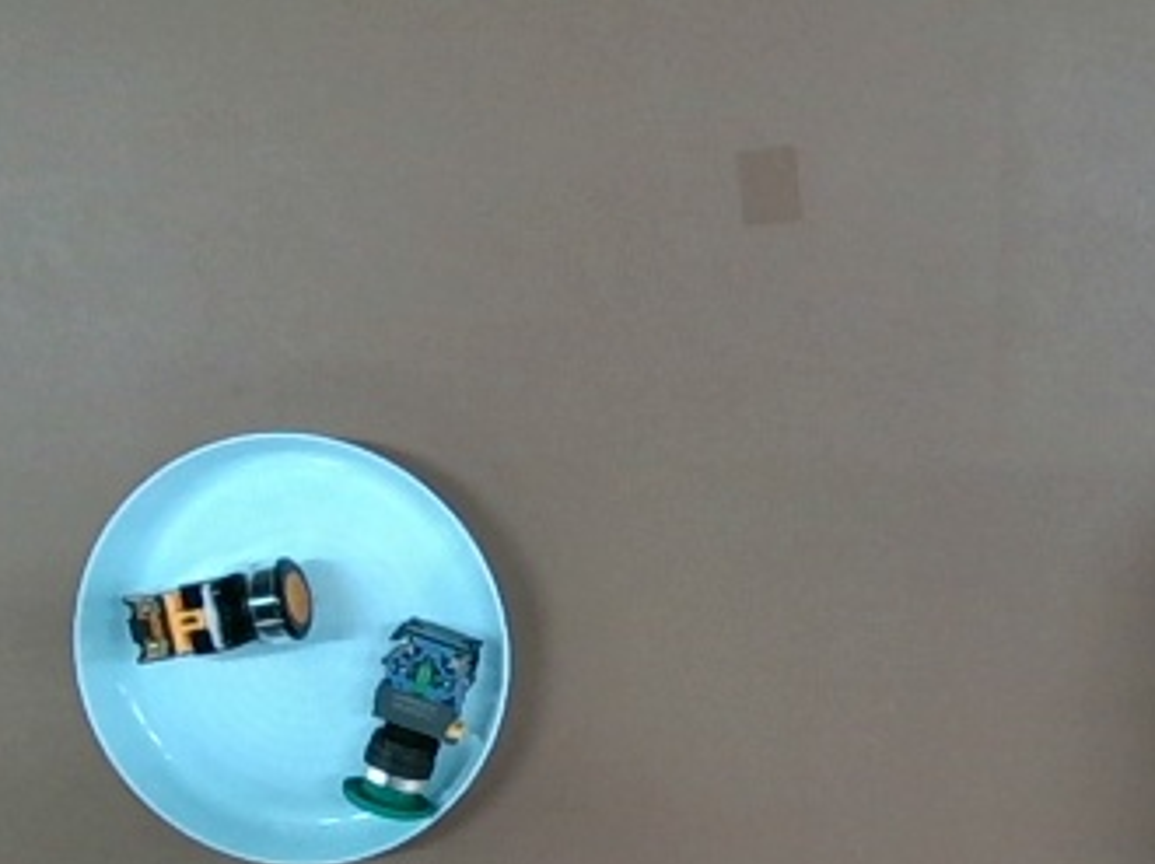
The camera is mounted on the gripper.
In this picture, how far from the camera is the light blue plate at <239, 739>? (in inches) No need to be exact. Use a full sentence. Seen from the camera, the light blue plate at <239, 739> lies at a depth of 23 in.
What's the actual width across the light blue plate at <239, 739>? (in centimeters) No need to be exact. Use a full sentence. In reality, the light blue plate at <239, 739> is 18 cm wide.
